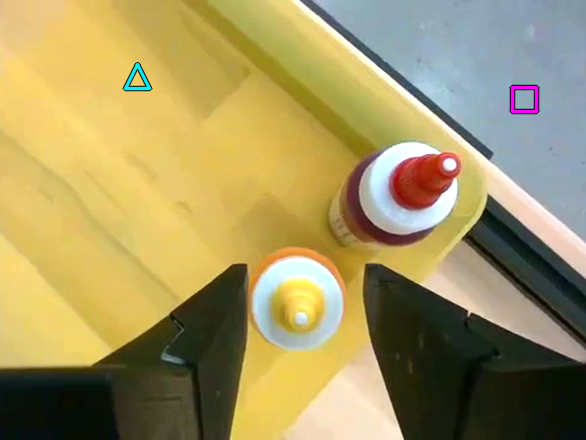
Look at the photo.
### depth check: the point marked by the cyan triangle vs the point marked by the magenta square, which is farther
The point marked by the magenta square is further away.

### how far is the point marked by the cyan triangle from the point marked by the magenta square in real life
About 1174 mm.

